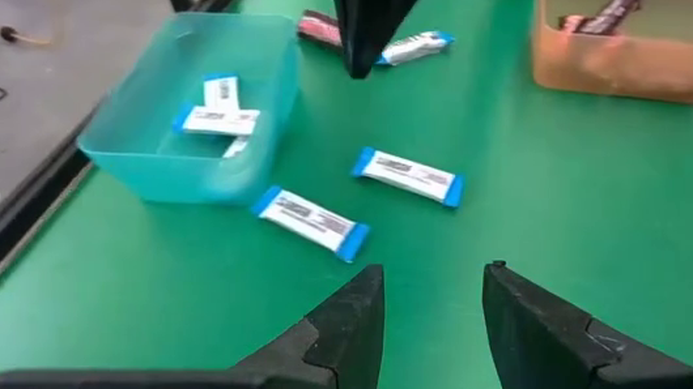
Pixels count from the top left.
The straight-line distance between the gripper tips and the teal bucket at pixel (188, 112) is 36.0 cm.
